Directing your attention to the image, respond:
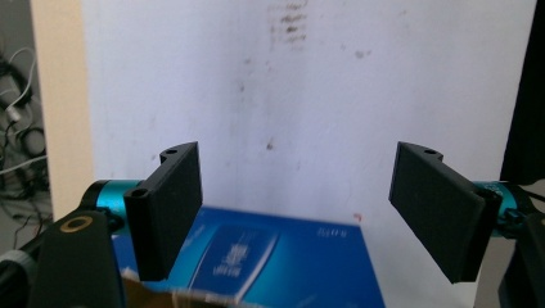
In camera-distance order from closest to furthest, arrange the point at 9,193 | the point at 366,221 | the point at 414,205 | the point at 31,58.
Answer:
the point at 414,205 < the point at 366,221 < the point at 31,58 < the point at 9,193

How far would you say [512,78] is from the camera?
0.952 ft

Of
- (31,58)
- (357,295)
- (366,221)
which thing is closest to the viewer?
(357,295)

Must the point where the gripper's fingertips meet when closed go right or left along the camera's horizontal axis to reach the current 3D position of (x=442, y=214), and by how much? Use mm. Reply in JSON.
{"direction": "right", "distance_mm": 40}

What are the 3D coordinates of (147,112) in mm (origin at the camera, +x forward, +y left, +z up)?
(355, 160, 54)

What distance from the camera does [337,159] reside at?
0.330 m

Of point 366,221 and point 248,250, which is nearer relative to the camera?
point 248,250

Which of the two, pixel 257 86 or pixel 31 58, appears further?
pixel 31 58

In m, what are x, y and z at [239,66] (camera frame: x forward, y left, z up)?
(0.327, 0.039, 0.104)

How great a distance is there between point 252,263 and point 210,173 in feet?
0.494

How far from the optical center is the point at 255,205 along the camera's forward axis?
356 millimetres

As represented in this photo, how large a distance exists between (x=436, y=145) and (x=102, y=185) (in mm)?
328

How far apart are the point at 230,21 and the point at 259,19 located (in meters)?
0.033

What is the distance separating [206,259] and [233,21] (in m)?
0.258

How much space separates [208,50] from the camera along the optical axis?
330 mm

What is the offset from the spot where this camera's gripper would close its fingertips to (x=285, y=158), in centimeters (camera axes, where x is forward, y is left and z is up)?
(22.6, -0.6, 0.2)

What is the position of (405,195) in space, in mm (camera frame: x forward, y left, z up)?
(102, -49, -15)

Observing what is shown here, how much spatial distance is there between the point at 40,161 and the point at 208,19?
126.5 centimetres

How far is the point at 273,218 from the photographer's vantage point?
34.3 cm

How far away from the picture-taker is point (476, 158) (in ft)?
1.010

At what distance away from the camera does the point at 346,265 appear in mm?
249

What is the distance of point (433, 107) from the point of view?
30.5cm

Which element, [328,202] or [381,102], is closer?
[381,102]

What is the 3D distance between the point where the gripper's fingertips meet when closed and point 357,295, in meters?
0.146

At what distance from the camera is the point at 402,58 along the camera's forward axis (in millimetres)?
301

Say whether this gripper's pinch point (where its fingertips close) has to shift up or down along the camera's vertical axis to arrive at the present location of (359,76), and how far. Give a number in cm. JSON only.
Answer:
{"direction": "up", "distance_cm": 9.4}

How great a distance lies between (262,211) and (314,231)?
0.243ft
